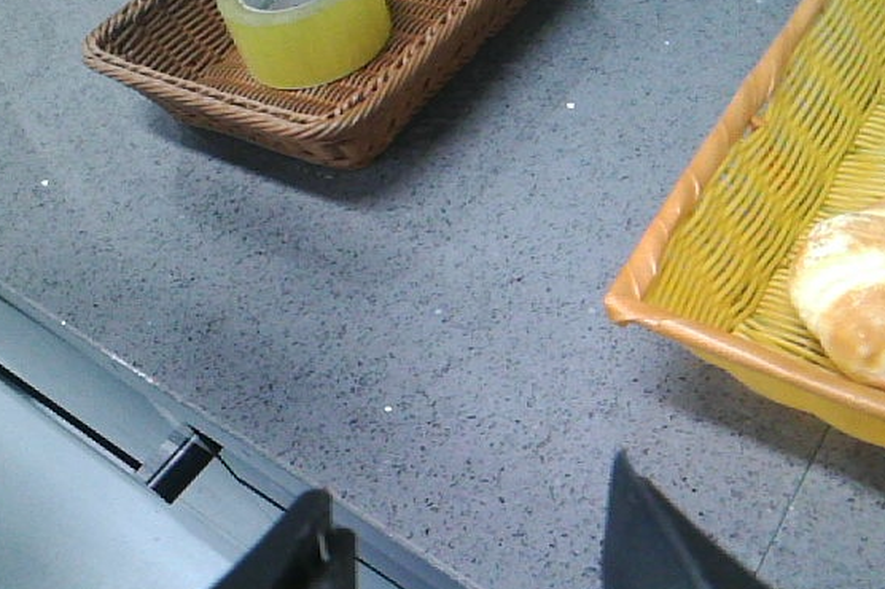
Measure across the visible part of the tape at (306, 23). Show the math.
Actual size ≈ 11.0 cm
Edge pixels: (226, 26), (390, 26)
Size in pixels = 390 − 226 = 164 px
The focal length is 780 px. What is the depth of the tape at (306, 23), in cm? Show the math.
Depth = focal length × actual size / size in pixels = 780 × 11.0 / 164 = 52.3 cm
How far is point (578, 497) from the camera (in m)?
0.34
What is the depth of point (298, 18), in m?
0.51
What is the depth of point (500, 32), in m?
0.56
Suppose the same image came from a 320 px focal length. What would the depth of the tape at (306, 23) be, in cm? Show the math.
Depth = focal length × actual size / size in pixels = 320 × 11.0 / 164 = 21.5 cm
